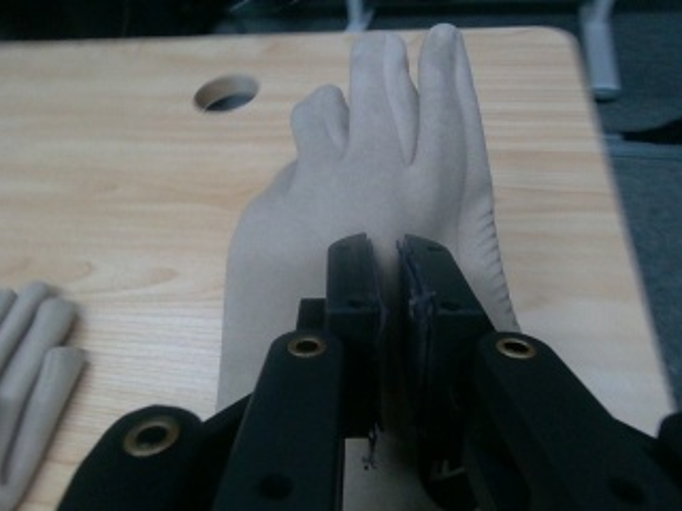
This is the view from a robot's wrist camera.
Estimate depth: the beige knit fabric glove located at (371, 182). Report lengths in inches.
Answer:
5 inches
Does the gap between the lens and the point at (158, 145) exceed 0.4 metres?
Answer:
no
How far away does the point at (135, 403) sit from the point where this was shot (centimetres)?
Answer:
20 centimetres
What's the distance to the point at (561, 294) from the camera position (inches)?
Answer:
8 inches
